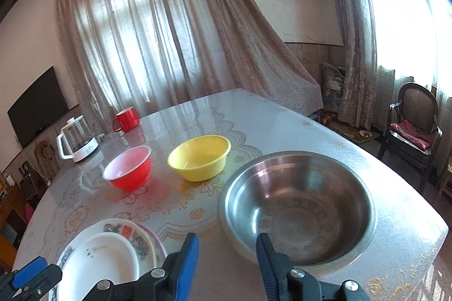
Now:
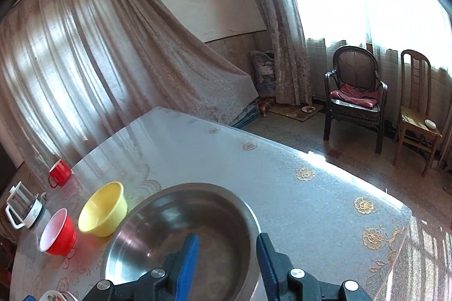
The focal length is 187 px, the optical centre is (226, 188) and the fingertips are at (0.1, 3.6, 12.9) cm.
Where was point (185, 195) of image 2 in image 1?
[311, 162]
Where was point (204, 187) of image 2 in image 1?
[333, 160]
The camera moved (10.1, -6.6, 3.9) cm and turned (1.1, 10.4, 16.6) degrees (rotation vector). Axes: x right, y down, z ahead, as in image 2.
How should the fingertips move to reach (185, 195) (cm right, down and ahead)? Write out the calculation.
In image 1: (311, 162)
Lens distortion: too large to triangulate
Depth by eye: about 21.5 cm
Right of the camera: about -4.9 cm
Down from the camera: about 0.9 cm
From the fingertips = (right, down, depth) - fingertips = (-4.9, 0.9, 21.5) - (0.1, 3.6, 12.9) = (-5.0, -2.7, 8.6) cm
Between the fingers? no
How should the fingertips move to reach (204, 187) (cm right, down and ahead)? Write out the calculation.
In image 1: (333, 160)
Lens distortion: too large to triangulate
Depth by eye: about 20.7 cm
Right of the camera: about -2.6 cm
Down from the camera: about -0.1 cm
From the fingertips = (right, down, depth) - fingertips = (-2.6, -0.1, 20.7) - (0.1, 3.6, 12.9) = (-2.7, -3.7, 7.8) cm
Between the fingers? no
